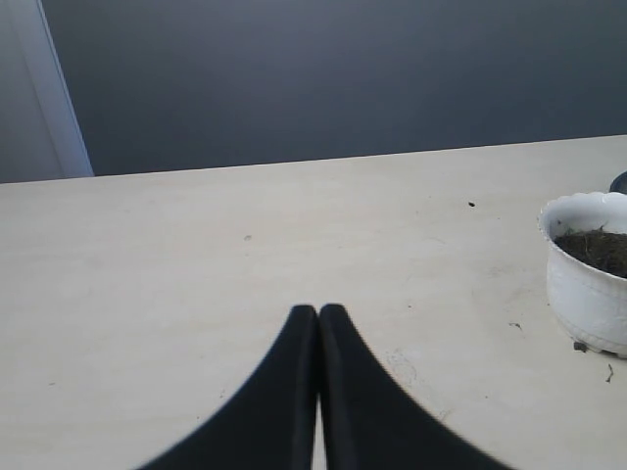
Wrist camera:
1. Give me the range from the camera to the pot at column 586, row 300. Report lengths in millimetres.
352 millimetres
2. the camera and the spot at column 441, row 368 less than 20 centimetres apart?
No
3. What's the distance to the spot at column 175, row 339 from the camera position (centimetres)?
39.9 centimetres
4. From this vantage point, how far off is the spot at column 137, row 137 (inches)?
38.5 inches
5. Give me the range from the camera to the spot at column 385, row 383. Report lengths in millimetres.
82 millimetres
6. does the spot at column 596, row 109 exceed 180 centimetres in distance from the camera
No
